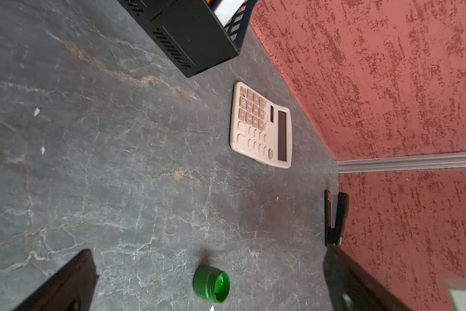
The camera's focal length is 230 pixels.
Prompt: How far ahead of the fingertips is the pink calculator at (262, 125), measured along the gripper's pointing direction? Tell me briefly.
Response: Something like 0.315 metres.

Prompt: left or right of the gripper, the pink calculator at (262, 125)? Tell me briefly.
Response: Going by the photo, right.

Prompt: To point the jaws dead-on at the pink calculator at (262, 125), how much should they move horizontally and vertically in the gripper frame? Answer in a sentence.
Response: It's 0.096 metres right and 0.098 metres down in the gripper's frame.

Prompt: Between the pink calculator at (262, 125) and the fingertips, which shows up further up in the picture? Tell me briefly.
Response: The pink calculator at (262, 125) is further up in the picture.

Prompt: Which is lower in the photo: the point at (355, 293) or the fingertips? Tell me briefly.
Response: The point at (355, 293) is lower in the photo.

